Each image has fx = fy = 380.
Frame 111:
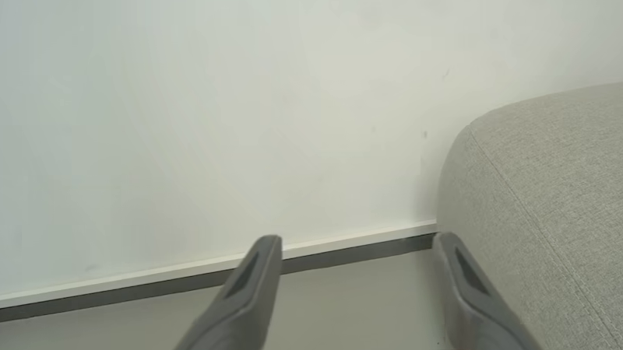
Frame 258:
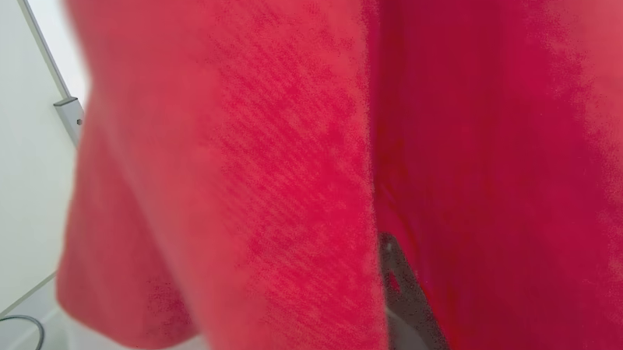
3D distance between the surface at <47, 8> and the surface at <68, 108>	7 inches
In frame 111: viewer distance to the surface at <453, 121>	24 inches
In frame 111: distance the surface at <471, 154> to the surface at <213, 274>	22 inches
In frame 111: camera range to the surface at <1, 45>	24 inches
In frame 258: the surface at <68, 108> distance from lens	34 inches
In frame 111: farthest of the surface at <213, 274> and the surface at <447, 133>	the surface at <213, 274>
